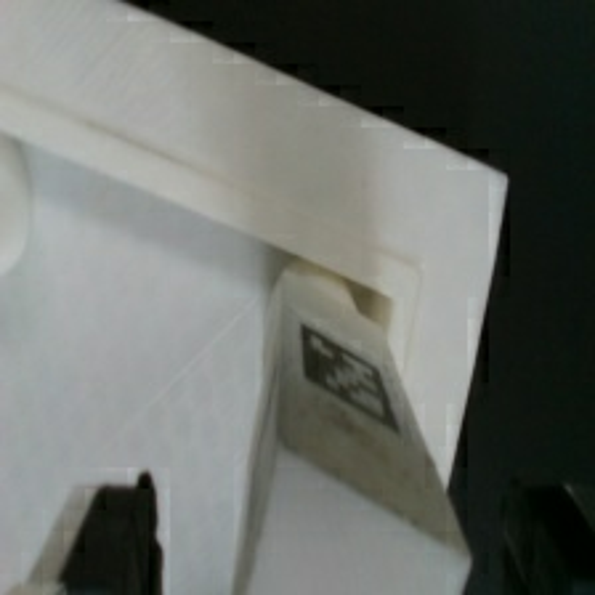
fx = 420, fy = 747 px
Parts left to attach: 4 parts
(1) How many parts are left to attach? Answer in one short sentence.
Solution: There are 4 parts left to attach.
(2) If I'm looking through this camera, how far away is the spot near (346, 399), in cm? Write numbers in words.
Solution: eight centimetres
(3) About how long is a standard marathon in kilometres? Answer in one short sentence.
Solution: A standard marathon is about 42.2 kilometres long.
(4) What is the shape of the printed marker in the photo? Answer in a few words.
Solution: Four-sided, like a square
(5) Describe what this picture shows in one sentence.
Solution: A white block with a black-and-white printed marker sits near the corner of a white panel with a raised rim, against a dark background.
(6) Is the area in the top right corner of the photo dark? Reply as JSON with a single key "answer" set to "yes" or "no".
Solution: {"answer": "yes"}
